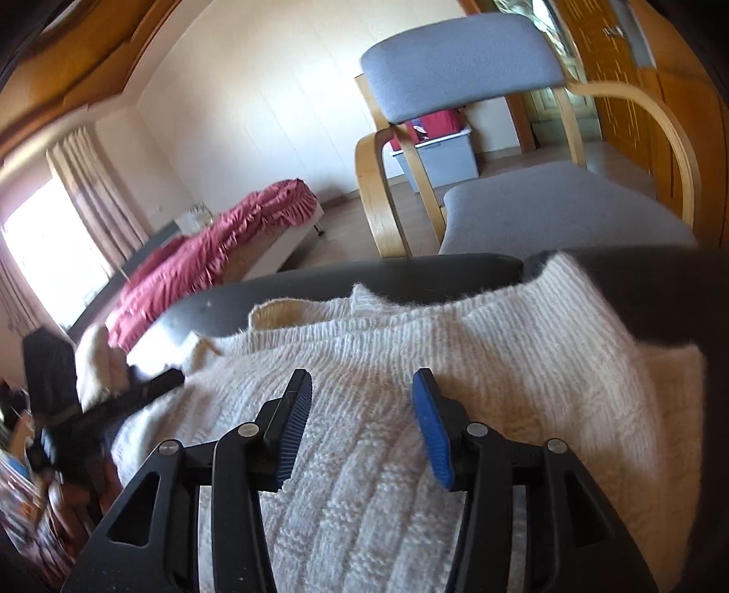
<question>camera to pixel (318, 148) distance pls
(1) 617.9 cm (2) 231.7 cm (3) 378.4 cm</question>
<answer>(2) 231.7 cm</answer>
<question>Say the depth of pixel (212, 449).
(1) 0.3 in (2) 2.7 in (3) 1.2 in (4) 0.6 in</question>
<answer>(2) 2.7 in</answer>
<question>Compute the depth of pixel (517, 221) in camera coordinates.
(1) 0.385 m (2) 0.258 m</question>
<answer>(1) 0.385 m</answer>
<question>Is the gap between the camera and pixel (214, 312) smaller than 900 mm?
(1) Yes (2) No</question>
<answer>(1) Yes</answer>
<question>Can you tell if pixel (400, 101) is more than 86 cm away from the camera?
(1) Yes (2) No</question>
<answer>(2) No</answer>
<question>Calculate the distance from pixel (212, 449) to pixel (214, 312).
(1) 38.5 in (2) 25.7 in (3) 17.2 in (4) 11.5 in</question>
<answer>(3) 17.2 in</answer>
